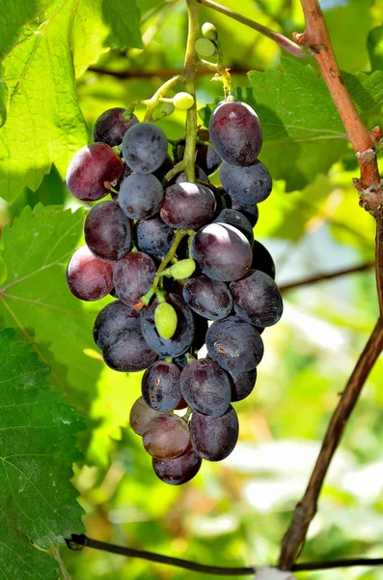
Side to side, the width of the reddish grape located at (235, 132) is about two centimetres.
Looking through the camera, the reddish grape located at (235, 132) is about forty centimetres away.
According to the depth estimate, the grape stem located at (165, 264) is forty centimetres from the camera.
